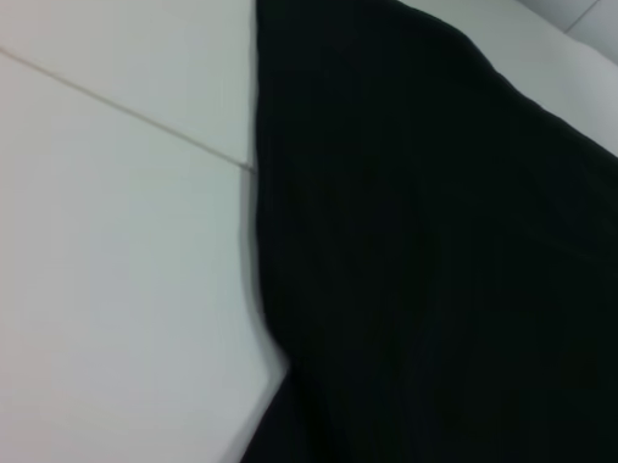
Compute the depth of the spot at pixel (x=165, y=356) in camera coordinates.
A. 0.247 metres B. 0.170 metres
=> A. 0.247 metres
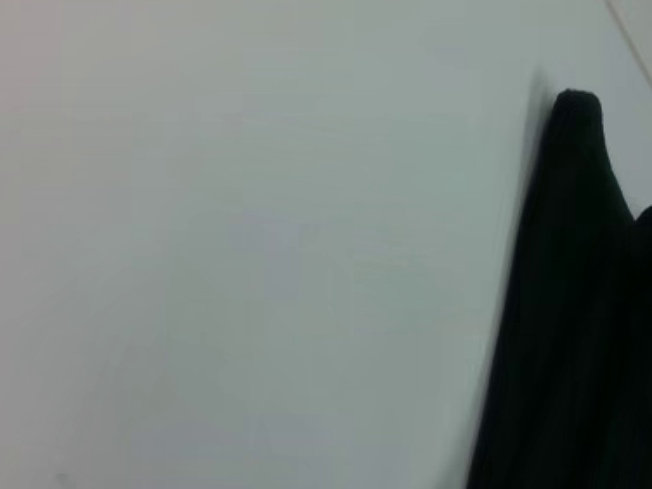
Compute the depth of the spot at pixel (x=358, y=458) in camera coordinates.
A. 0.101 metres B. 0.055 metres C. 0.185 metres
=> C. 0.185 metres
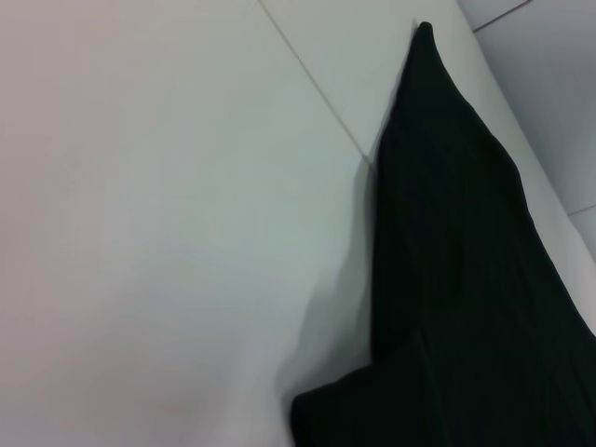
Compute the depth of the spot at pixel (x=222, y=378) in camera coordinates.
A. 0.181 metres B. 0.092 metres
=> A. 0.181 metres
